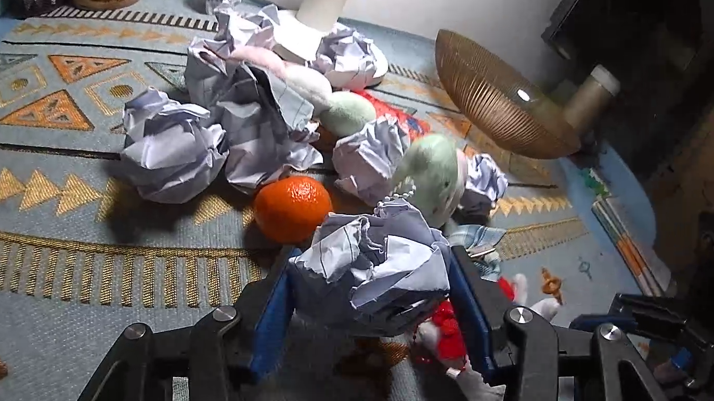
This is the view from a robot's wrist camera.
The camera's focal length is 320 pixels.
Q1. Let's figure out how wide the orange is.
A: 0.4 cm
B: 3.9 cm
C: 1.8 cm
D: 0.9 cm
A1. B

Q2. Camera-to-orange range?
A: 14.6 cm
B: 32.2 cm
A2. A

